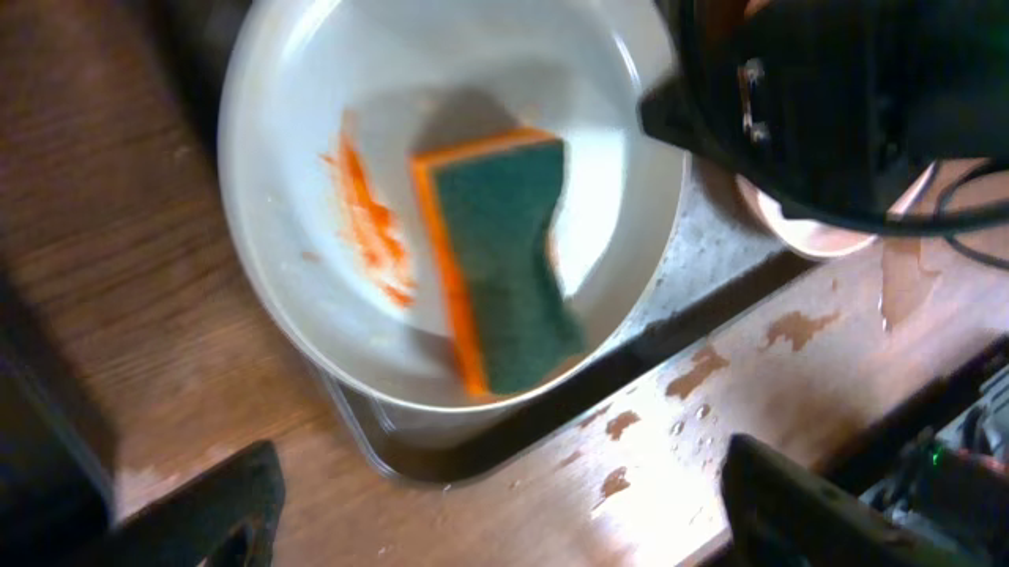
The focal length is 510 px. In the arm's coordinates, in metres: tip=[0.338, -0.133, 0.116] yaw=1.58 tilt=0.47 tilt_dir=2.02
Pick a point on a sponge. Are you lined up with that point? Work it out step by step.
Sponge: pixel (489, 181)
Where the gripper would land: (375, 296)
Error right in the picture: about 0.040 m
Error up in the picture: about 0.045 m
Picture right, in the arm's axes = (cos(yaw), sin(yaw)) = (cos(1.58), sin(1.58)) = (-0.009, 1.000)
Picture up, in the arm's axes = (-sin(yaw), cos(yaw)) = (-1.000, -0.009)
Move = error right * picture right + error up * picture up = 0.040 * (-0.009, 1.000) + 0.045 * (-1.000, -0.009) = (-0.045, 0.040) m
New position = tip + move = (0.338, -0.133) + (-0.045, 0.040) = (0.293, -0.093) m
Length of the move = sqrt((-0.045)^2 + 0.040^2) = 0.060 m
Lined up (within 0.02 m)? 0.060 >= 0.02, so no
